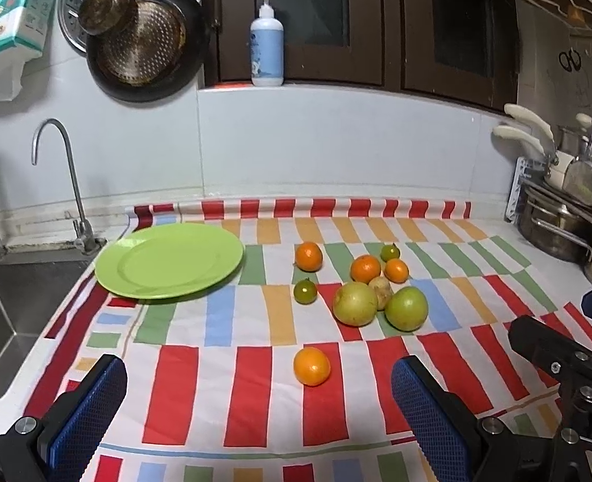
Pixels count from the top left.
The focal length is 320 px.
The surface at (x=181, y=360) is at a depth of 0.288m.
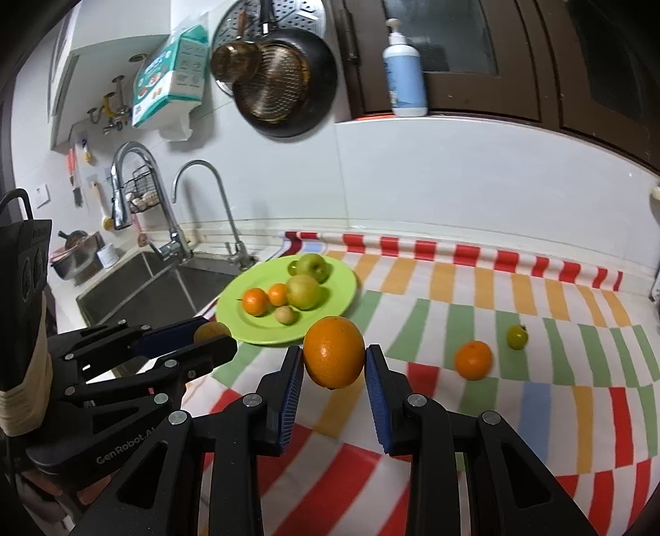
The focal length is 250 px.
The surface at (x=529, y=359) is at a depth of 0.225m.
